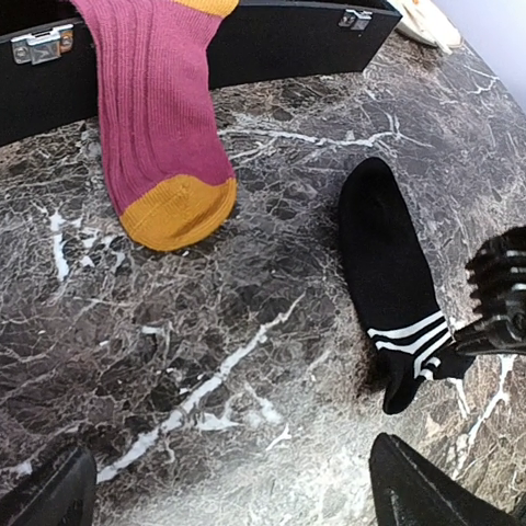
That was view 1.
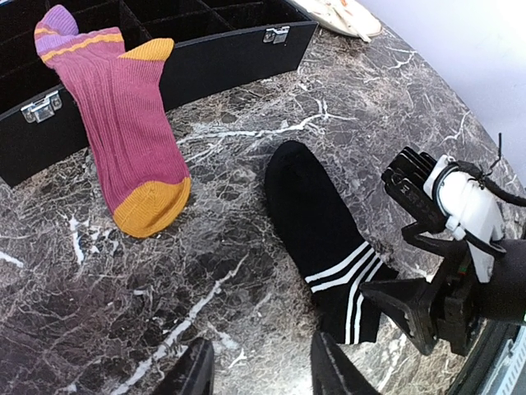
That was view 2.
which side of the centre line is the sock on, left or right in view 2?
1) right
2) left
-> 2)
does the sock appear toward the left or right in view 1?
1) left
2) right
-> 2)
